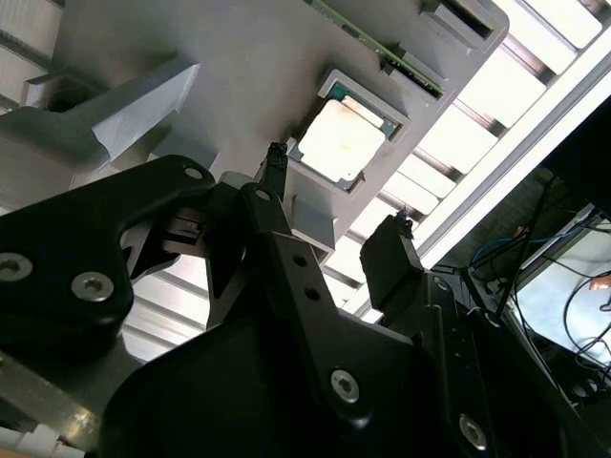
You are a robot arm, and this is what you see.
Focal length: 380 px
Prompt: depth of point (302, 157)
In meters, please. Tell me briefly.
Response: The camera's distance to point (302, 157) comes out to 0.241 m.

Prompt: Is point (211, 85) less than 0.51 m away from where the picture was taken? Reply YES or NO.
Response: YES

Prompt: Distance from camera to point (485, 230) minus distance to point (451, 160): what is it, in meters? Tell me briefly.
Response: Relative to point (451, 160), point (485, 230) is further back by 1.054 m.

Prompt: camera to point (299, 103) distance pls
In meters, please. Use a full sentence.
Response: The estimated depth of point (299, 103) from the camera is 0.235 m.

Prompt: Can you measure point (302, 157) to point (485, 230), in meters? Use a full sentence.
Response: A string stretched from point (302, 157) to point (485, 230) would measure 1.248 m.

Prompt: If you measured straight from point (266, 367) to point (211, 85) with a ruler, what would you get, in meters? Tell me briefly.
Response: As the crow flies, point (266, 367) to point (211, 85) is 0.203 m.

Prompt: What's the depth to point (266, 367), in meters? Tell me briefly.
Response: The camera's distance to point (266, 367) comes out to 0.068 m.

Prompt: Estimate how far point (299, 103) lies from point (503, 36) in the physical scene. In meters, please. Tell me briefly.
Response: From point (503, 36) to point (299, 103) it is 0.121 m.

